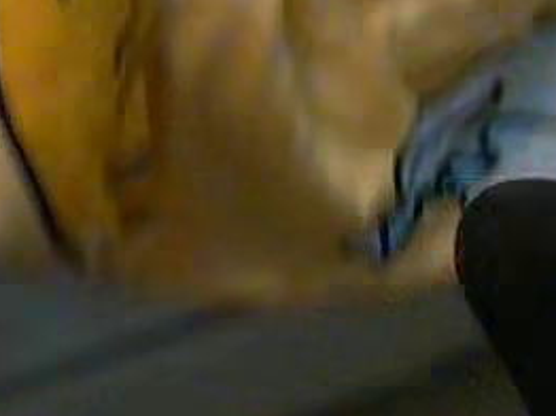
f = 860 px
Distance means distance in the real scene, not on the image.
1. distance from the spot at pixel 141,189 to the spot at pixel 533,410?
270 mm
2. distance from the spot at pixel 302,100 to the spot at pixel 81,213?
125 mm
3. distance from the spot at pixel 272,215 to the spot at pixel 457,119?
121 mm
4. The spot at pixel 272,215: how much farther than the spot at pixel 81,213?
137 mm
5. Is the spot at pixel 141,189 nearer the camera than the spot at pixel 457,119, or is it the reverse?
the spot at pixel 141,189
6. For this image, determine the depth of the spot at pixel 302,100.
376 mm
